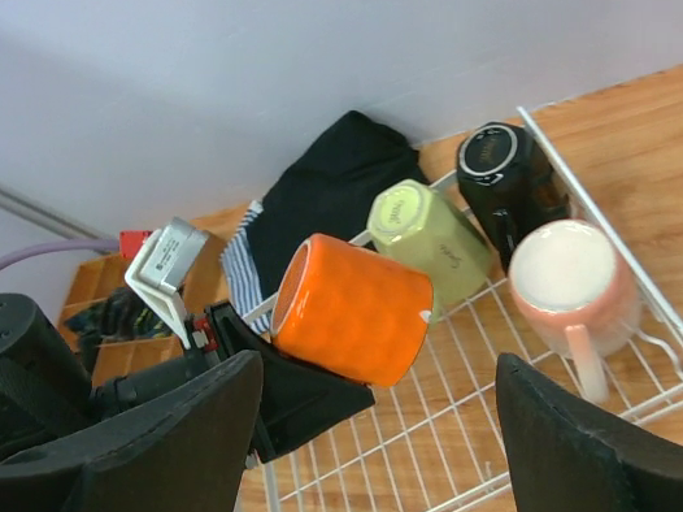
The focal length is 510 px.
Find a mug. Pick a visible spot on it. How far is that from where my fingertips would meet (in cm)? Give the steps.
Where the fingertips would meet: pixel (376, 366), depth ≈ 14.9 cm
Mug: pixel (574, 289), depth ≈ 34.5 cm
Ahead = object depth − fingertip depth = 34.5 − 14.9 = 19.6 cm
Right of the fingertips ≈ 12.7 cm
Down from the fingertips ≈ -2.7 cm
Total distance = √(ahead² + right² + down²) = √(19.6² + 12.7² + (-2.7)²) = 23.5 cm
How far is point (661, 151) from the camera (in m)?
0.495
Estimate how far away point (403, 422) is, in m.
0.522
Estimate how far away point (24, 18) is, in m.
0.527
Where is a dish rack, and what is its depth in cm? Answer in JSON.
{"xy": [418, 459], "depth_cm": 50.0}
